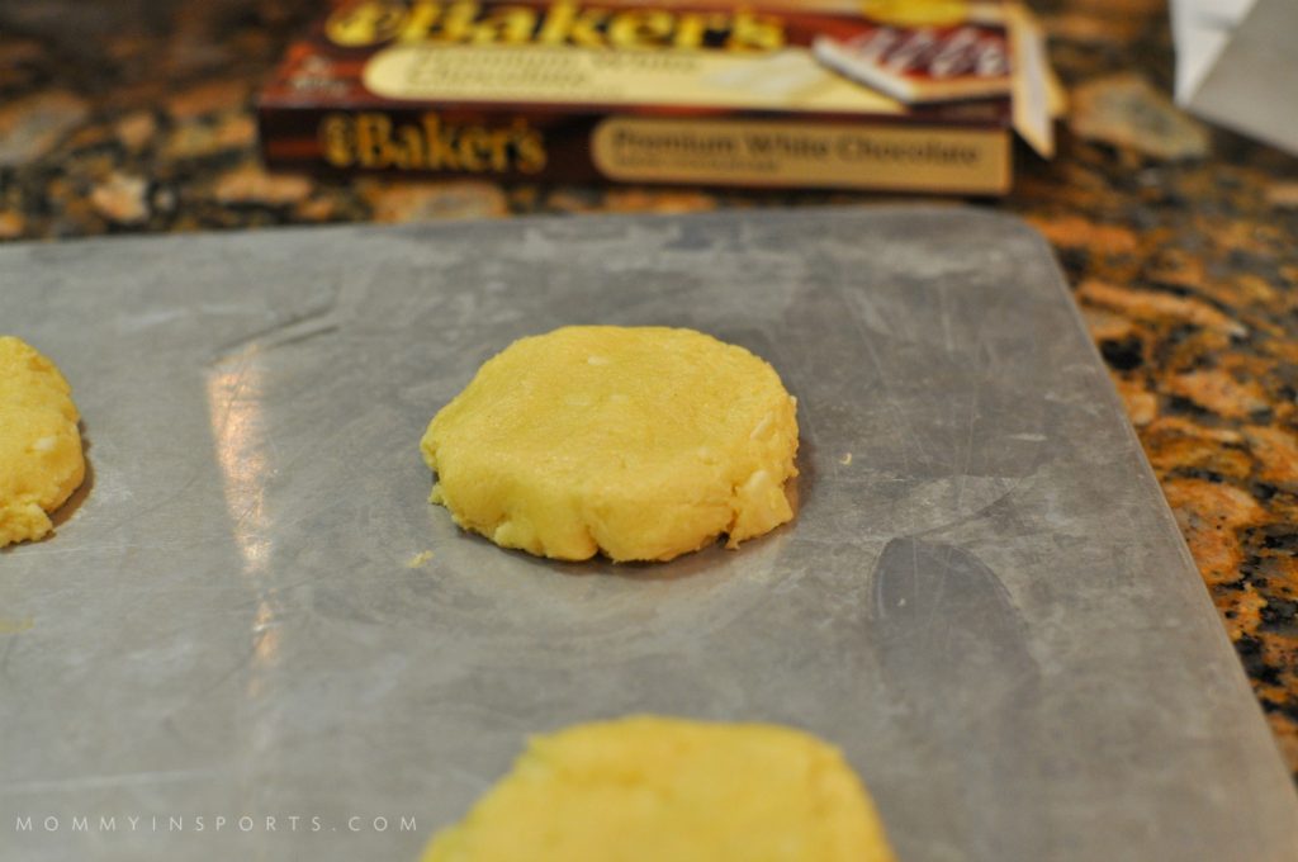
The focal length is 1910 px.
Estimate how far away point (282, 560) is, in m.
0.347
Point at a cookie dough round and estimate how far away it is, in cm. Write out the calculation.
Position in the image: (615, 445)
Endpoints: (424, 450), (797, 437)
Apparent size = √((797 − 424)² + (450 − 437)²) = 373 px
True size ≈ 6.9 cm
Distance from the camera = focal length × true size ÷ apparent size = 1910 × 6.9 ÷ 373 = 35.3 cm
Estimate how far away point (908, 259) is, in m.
0.422
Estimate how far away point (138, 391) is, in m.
0.386
